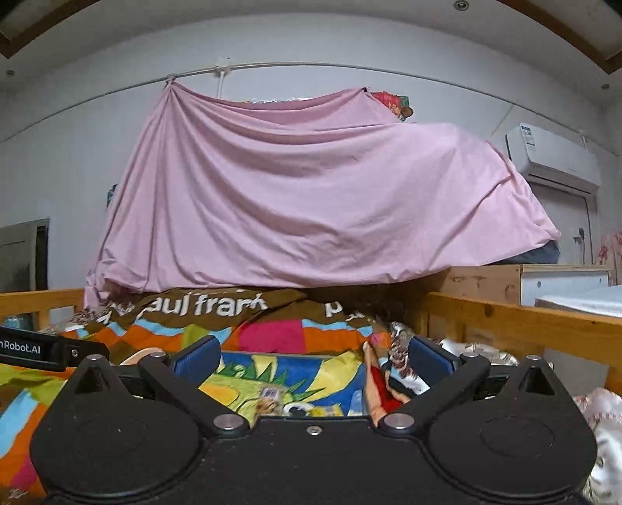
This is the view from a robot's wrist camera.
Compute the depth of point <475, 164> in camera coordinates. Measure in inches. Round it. 28 inches
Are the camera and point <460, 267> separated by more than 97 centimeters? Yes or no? no
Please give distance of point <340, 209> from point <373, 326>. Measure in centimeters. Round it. 32 centimeters
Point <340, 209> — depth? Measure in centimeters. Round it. 78 centimeters
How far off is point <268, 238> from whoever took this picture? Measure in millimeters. 833 millimeters
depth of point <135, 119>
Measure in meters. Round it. 1.10 meters
